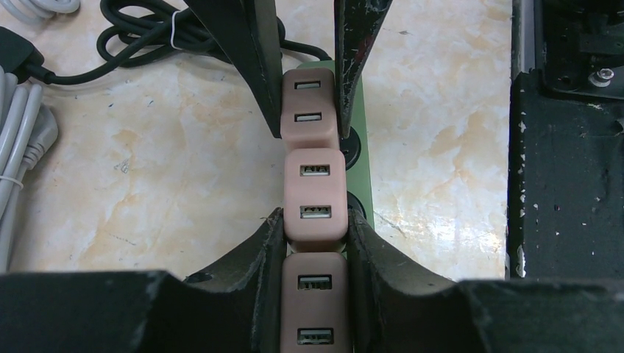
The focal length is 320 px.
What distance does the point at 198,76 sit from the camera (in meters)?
0.263

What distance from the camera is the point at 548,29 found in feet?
0.794

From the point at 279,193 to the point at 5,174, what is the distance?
17.6 cm

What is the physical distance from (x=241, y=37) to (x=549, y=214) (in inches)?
7.97

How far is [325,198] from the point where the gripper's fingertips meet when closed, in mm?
26

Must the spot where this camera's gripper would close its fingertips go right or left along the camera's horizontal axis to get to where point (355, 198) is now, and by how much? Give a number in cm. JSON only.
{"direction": "right", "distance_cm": 2.1}

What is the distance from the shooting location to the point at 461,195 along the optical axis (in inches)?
8.08

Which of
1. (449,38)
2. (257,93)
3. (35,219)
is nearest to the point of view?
(257,93)

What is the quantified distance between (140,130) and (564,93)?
313 mm

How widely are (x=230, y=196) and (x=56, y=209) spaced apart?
0.127 metres

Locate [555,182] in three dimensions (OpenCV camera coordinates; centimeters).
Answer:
(15.3, 0.4, 20.2)

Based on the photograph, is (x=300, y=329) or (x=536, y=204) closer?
(x=300, y=329)

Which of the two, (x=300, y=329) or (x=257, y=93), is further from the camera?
(x=257, y=93)

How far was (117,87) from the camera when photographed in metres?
0.265

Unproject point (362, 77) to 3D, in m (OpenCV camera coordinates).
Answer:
(0.035, -0.078, 0.249)

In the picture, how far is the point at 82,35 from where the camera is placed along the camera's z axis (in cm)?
29.4

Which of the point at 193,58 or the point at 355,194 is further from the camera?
the point at 193,58

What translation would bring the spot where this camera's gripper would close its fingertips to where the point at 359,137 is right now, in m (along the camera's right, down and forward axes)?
(0.025, -0.043, 0.041)

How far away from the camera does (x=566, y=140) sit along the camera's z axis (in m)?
0.212

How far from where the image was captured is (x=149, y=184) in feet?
0.741

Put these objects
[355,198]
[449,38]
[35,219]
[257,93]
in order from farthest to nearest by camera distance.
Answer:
[449,38]
[35,219]
[355,198]
[257,93]

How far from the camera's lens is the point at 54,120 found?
24.3 centimetres

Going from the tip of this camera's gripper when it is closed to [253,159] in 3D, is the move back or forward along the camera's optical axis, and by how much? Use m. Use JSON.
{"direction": "forward", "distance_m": 0.078}

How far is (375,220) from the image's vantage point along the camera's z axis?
0.203m

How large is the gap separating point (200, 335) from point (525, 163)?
22.8 centimetres

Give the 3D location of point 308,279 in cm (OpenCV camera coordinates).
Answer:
(-0.3, 3.7, 11.5)

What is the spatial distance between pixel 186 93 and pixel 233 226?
0.403 feet
